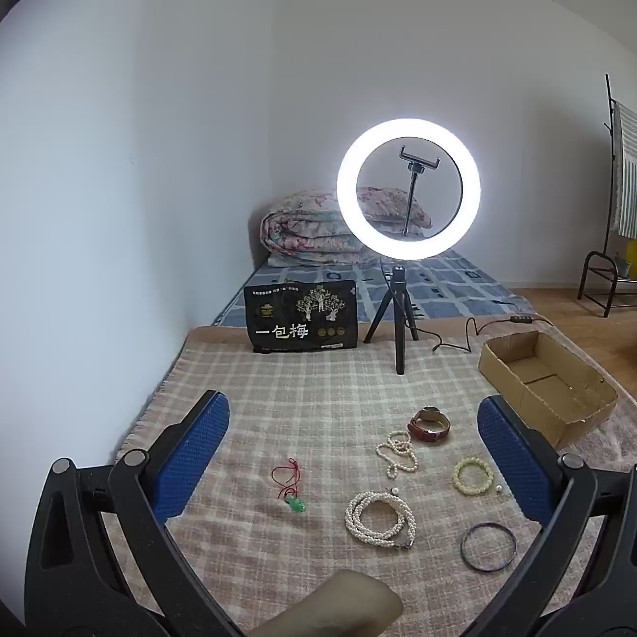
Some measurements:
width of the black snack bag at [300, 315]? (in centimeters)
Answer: About 14.7 cm across.
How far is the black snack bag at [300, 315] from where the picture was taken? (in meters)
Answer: 0.618 m from the camera.
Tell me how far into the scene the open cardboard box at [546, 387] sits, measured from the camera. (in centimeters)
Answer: 47.6 cm.
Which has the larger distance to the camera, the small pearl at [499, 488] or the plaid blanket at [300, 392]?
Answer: The plaid blanket.
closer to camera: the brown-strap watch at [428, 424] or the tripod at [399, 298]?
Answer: The brown-strap watch is closer.
